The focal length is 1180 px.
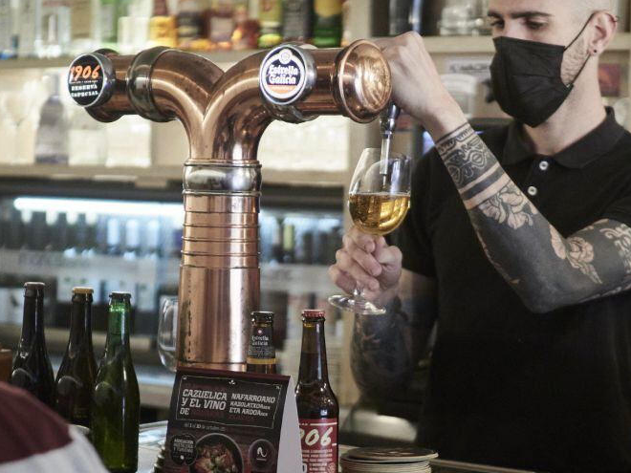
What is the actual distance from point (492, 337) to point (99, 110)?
2.67 feet

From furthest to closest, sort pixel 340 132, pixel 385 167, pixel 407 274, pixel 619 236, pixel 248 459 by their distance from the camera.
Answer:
1. pixel 340 132
2. pixel 407 274
3. pixel 619 236
4. pixel 385 167
5. pixel 248 459

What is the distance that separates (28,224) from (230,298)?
3.02 metres

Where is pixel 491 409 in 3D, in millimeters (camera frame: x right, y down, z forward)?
(282, 277, 1890)

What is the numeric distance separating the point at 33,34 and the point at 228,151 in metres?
2.92

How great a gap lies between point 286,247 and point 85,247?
79cm

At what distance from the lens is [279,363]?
358cm

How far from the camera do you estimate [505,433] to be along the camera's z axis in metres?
1.87

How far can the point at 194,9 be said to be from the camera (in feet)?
12.0

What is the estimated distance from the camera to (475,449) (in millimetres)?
1880

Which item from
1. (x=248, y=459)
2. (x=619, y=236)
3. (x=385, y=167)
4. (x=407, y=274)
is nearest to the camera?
(x=248, y=459)

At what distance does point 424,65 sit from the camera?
1397 millimetres

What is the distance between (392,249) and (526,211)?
0.19 metres

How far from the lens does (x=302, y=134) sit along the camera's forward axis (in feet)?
11.9

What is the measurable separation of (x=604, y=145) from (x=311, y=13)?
1.62 metres

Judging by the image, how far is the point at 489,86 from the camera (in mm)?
3213

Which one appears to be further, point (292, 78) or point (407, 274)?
point (407, 274)

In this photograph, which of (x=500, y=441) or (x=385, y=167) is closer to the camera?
(x=385, y=167)

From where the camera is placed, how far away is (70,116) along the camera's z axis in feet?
13.3

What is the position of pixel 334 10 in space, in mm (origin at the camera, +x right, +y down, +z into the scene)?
(53, -649, 3396)

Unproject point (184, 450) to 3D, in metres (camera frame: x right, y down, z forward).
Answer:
(-0.12, 0.20, 1.14)

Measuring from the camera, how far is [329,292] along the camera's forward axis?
3.53 meters
